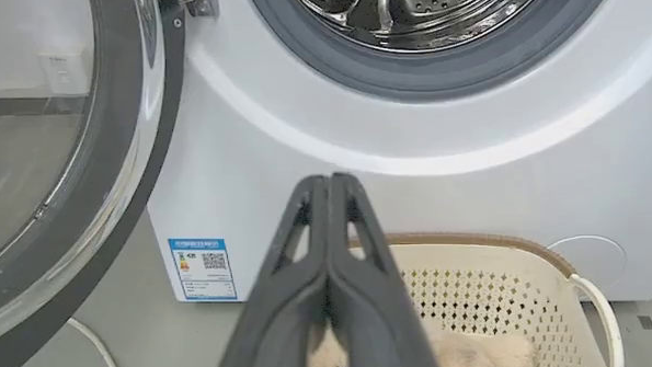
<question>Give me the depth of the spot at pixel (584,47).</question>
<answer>The depth is 476 millimeters.</answer>
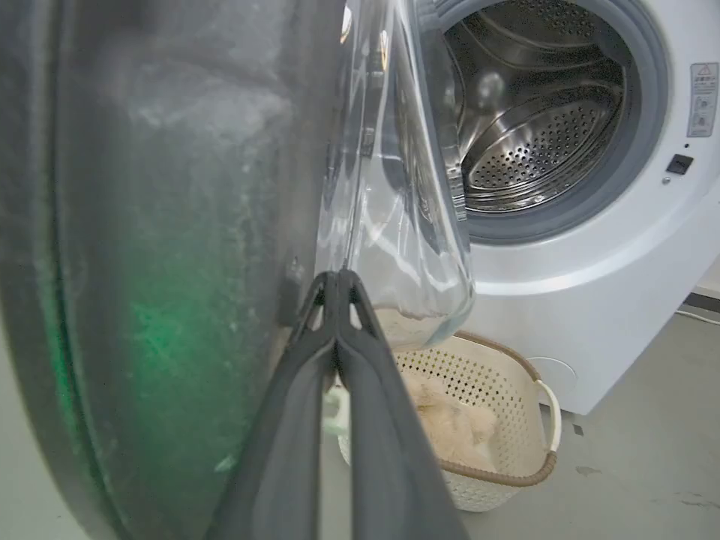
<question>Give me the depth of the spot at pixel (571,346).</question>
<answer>The depth is 588 millimeters.</answer>
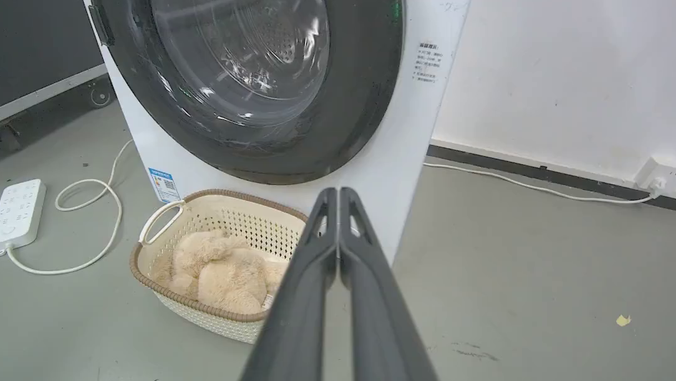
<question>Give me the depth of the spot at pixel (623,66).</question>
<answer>The depth is 731 millimeters.</answer>
